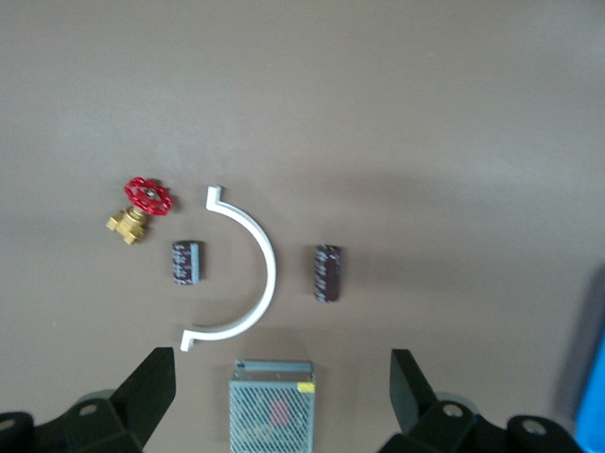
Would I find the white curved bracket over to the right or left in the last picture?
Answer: left
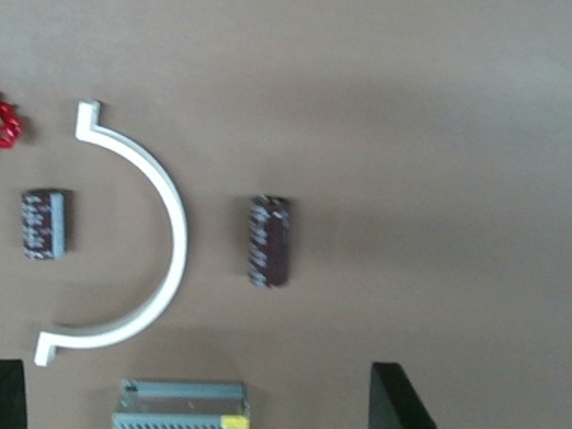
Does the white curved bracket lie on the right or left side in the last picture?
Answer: left
